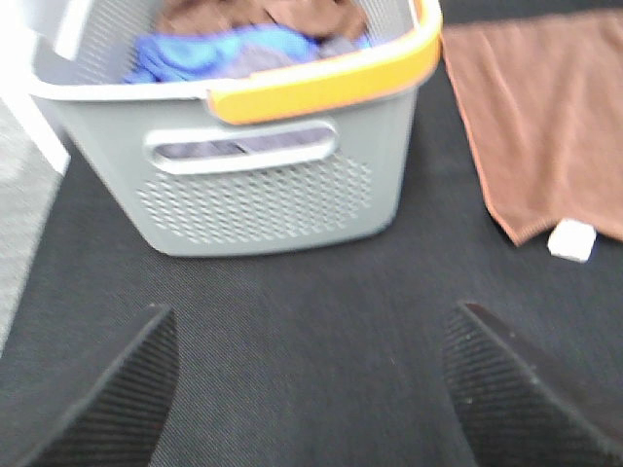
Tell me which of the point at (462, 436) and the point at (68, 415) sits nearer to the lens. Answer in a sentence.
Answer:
Between the point at (462, 436) and the point at (68, 415), the one that comes first in depth is the point at (68, 415).
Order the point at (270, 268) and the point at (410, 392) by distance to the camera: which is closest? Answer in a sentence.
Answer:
Of the two, the point at (270, 268) and the point at (410, 392), the one nearest the camera is the point at (410, 392).
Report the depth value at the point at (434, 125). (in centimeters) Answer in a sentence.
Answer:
The distance from the camera to the point at (434, 125) comes out to 51.3 cm.
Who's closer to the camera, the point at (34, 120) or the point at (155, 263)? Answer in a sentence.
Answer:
Checking the point at (34, 120) against the point at (155, 263), the one with less depth is the point at (155, 263).
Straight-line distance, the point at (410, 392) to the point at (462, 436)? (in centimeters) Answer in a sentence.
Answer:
The estimated distance from the point at (462, 436) to the point at (410, 392) is 4.3 cm.
